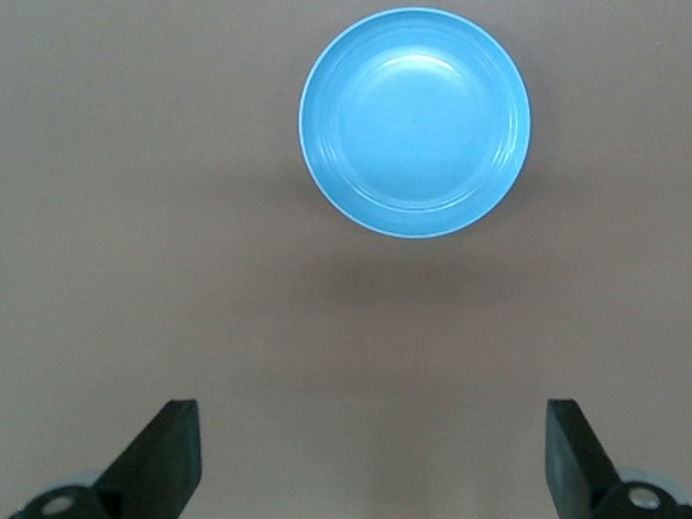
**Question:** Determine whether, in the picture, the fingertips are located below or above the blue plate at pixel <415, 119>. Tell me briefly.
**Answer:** The fingertips appear below the blue plate at pixel <415, 119> in the picture.

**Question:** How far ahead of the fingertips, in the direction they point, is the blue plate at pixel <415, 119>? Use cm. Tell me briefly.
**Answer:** Approximately 36.7 centimetres.

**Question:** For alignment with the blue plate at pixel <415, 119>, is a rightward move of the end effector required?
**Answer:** yes

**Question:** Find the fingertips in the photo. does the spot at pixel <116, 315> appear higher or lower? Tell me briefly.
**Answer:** In the photo, the spot at pixel <116, 315> appears higher than the fingertips.

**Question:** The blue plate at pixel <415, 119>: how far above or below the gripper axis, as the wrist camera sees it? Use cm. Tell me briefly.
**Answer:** Looks like 9.3 centimetres up.

